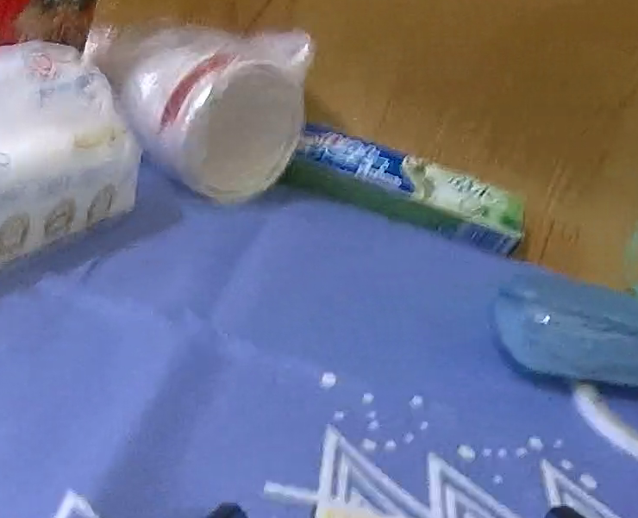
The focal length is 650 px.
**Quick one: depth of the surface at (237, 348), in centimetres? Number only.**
22.3

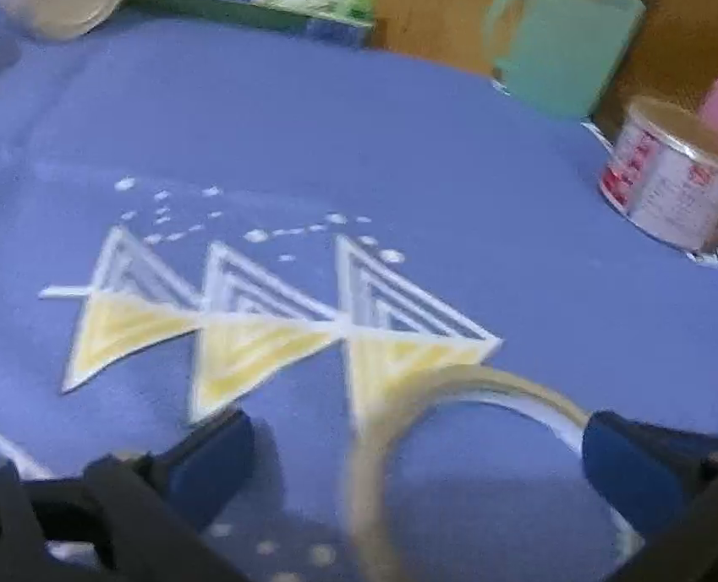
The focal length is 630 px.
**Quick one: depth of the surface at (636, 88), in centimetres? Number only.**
46.5

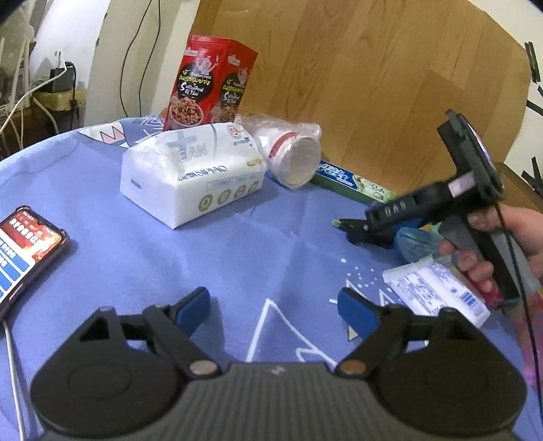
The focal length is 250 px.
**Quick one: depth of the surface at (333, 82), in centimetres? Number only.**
40.2

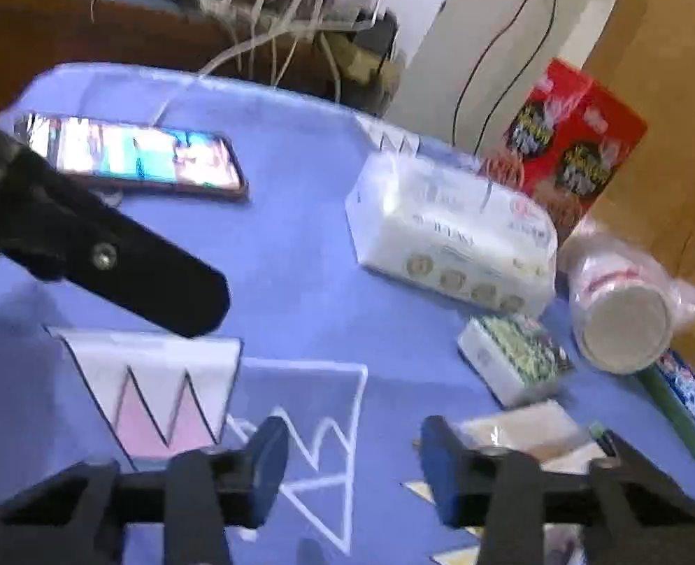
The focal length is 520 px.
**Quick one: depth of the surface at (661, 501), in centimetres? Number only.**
6.9

